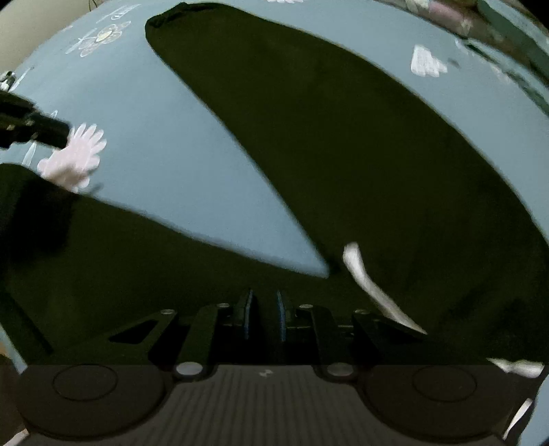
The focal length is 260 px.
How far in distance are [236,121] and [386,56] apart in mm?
312

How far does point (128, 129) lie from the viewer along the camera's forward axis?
0.965ft

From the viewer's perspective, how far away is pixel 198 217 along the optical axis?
0.245m

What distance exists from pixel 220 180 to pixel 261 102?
0.380 feet

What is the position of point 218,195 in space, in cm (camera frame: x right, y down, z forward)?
(-5.8, -4.2, 25.2)

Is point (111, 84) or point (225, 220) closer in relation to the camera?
point (225, 220)

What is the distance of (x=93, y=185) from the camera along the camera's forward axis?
26.5 centimetres

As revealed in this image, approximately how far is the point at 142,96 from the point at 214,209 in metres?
0.257

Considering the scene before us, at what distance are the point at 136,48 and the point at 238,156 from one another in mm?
446

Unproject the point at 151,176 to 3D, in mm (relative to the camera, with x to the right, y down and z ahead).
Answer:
(-144, -69, 264)

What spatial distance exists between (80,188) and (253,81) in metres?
0.278

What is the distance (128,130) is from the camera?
11.56 inches

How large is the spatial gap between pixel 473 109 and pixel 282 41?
34.4cm

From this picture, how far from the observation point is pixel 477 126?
11.06 inches

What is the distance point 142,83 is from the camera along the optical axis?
331 mm

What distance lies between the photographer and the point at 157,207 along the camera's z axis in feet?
0.824

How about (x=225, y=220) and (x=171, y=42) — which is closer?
(x=225, y=220)

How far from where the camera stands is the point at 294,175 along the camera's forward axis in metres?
0.247

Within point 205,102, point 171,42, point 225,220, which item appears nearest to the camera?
point 225,220

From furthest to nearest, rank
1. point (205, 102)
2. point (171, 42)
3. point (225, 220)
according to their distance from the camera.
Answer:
point (171, 42), point (205, 102), point (225, 220)

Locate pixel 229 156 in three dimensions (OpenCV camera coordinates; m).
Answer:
(-0.050, -0.088, 0.267)

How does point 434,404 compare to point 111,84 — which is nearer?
point 434,404

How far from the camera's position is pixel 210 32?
35.5 cm
